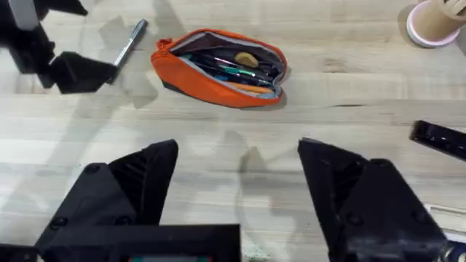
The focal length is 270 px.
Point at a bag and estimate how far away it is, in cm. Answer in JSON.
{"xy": [218, 69], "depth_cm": 45.4}
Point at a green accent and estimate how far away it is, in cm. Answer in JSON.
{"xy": [234, 70], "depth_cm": 44.9}
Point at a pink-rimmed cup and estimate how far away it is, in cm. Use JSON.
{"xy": [431, 22], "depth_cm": 40.6}
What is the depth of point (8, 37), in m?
0.293
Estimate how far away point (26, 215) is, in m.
0.502
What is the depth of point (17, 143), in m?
0.522
